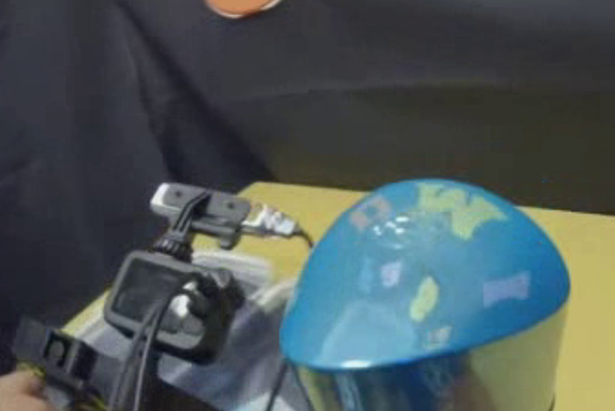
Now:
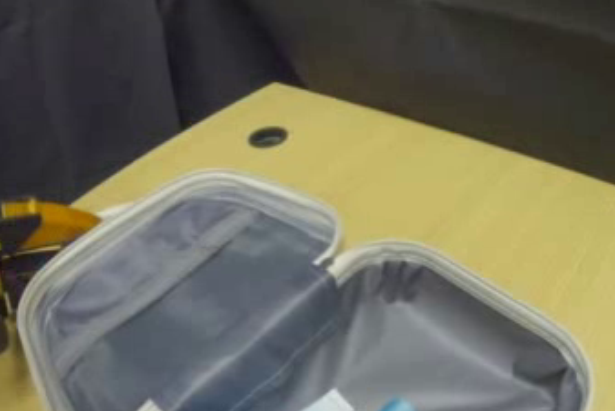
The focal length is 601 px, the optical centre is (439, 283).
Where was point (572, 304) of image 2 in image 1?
hidden
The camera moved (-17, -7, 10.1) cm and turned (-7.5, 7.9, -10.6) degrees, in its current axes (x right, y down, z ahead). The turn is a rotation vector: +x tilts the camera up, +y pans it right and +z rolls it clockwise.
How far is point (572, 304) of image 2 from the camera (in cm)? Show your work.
Same point in image 1: hidden, so can't triangulate
Depth by eye ≈ 52.2 cm
